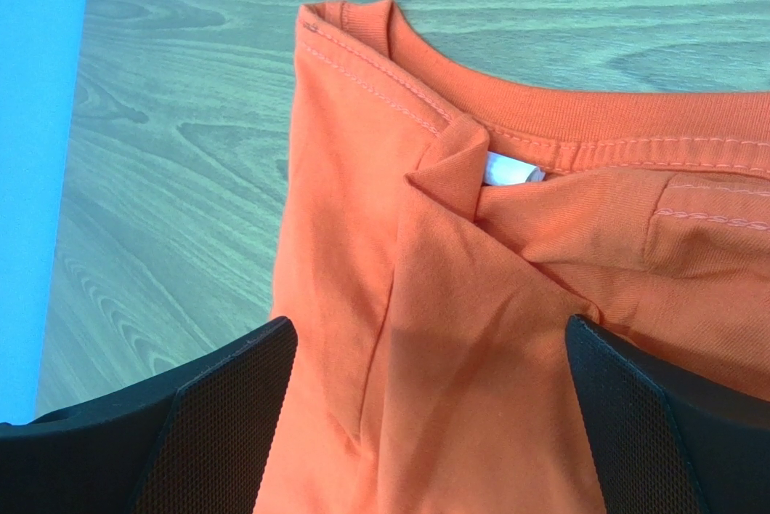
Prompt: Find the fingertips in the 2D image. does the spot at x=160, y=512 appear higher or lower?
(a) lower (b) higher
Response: (a)

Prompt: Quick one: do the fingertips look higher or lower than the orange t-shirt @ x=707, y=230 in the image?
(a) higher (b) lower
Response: (b)

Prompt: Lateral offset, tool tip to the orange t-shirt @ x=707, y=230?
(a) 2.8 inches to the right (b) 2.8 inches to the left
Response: (a)

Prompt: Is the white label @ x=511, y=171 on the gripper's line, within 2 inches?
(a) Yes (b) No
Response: (a)

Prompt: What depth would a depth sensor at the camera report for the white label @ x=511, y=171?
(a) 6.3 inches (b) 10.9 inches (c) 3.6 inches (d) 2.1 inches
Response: (a)

